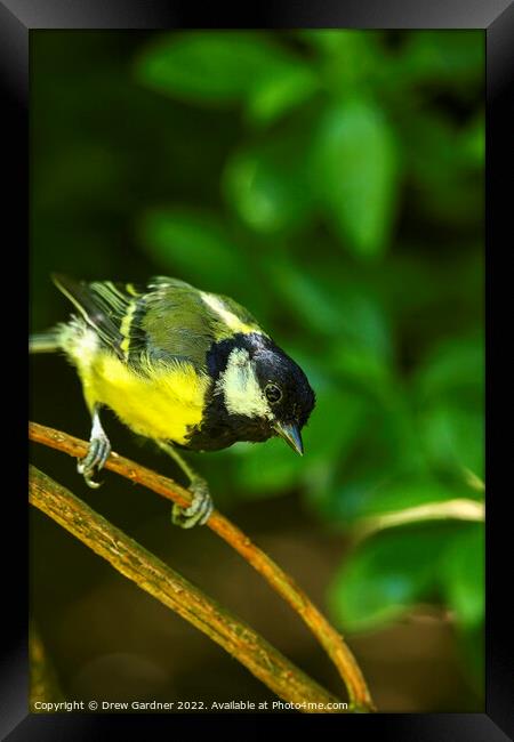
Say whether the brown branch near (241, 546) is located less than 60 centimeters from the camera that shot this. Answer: Yep
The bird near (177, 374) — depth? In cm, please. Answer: About 49.6 centimeters
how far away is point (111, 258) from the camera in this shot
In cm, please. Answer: About 60.4 centimeters
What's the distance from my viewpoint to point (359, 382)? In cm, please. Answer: About 58.1 centimeters
